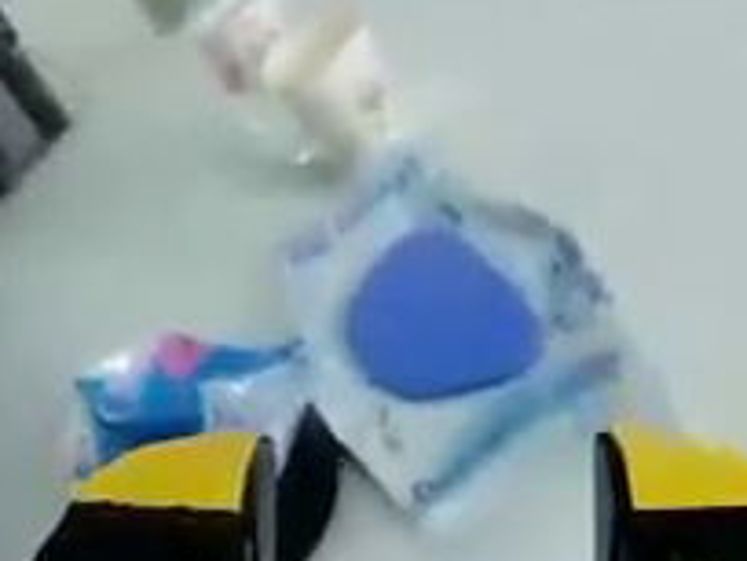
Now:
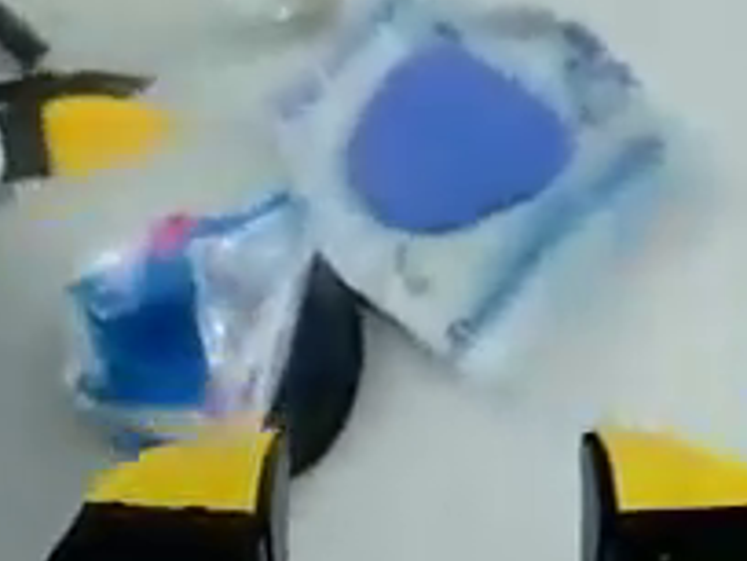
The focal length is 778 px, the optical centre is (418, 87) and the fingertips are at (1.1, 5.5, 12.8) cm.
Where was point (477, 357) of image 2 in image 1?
[438, 516]
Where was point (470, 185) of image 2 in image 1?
[451, 361]
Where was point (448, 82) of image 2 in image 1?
[443, 263]
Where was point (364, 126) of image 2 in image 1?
[364, 291]
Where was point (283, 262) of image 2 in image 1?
[281, 406]
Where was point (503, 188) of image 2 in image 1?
[480, 370]
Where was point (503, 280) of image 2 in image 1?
[468, 454]
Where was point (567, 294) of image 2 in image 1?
[521, 471]
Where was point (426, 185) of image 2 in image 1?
[412, 353]
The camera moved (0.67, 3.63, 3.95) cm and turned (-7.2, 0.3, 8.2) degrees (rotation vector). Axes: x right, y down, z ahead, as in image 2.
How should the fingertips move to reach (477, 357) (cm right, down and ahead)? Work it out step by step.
Same point in image 1: (438, 516)
Lens distortion: too large to triangulate
Depth by eye ≈ 20.2 cm
Right of the camera ≈ 1.6 cm
Down from the camera ≈ 7.3 cm
Offset = (right, down, depth) − fingertips = (1.6, 7.3, 20.2) − (1.1, 5.5, 12.8) = (0.5, 1.8, 7.4) cm
Between the fingers? no
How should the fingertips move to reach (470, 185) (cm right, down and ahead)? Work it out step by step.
Same point in image 1: (451, 361)
Lens distortion: too large to triangulate
Depth by eye ≈ 27.1 cm
Right of the camera = (x − centre x) × depth ÷ focal length = (470 − 418) × 27.1 ÷ 778 = 1.8 cm
Down from the camera = (y − centre y) × depth ÷ focal length = (185 − 87) × 27.1 ÷ 778 = 3.4 cm
Offset = (right, down, depth) − fingertips = (1.8, 3.4, 27.1) − (1.1, 5.5, 12.8) = (0.7, -2.1, 14.3) cm
Between the fingers? no
